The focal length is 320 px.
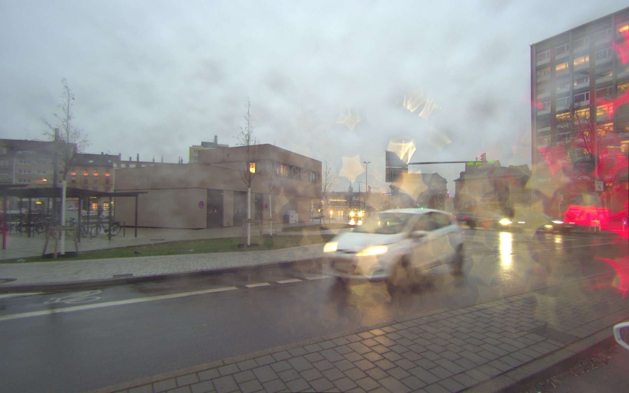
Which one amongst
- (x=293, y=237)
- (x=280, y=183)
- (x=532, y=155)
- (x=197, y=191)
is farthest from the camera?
(x=532, y=155)

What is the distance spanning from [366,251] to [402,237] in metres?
0.79

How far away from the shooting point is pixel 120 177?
26.3 metres

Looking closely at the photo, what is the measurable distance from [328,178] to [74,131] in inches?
706

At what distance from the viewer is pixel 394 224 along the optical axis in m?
6.48

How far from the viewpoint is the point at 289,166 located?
3571 centimetres

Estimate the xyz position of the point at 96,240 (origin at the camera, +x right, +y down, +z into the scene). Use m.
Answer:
(-10.45, 1.91, 15.26)

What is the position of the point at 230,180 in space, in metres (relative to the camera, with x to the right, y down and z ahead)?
(-7.07, -1.47, 26.30)

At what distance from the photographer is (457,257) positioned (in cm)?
775

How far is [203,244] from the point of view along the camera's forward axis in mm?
14965

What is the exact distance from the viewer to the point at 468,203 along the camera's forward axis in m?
58.9

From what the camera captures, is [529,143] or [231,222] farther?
[529,143]

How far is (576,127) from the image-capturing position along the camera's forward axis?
1738 inches

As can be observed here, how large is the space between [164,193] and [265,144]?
10.7 metres

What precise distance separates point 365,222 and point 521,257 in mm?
5428

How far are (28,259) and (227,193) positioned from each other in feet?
54.5

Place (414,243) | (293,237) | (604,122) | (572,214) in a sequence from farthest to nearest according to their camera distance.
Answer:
(572,214)
(293,237)
(604,122)
(414,243)

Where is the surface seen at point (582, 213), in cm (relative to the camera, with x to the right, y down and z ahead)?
(2019, 105, 2453)

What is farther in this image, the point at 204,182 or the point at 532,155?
the point at 532,155

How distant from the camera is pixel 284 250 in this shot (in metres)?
10.7

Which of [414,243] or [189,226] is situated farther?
[189,226]

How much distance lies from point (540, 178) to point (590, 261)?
56712 millimetres

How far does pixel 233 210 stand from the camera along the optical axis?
89.7ft
